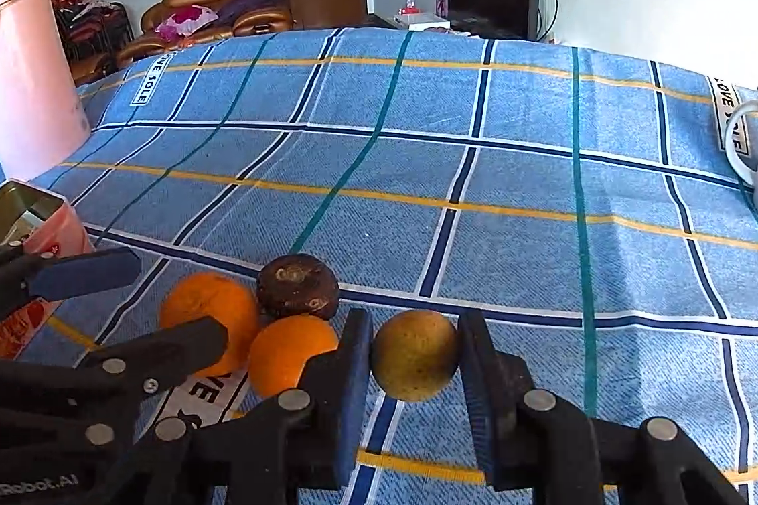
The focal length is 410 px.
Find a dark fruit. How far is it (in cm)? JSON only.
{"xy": [296, 284], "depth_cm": 17.5}
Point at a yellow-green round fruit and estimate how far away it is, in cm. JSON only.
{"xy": [415, 347], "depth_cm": 10.7}
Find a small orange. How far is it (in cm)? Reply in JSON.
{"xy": [285, 344], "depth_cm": 14.0}
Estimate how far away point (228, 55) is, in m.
0.394
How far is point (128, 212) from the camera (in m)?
0.254
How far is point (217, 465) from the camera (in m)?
0.061
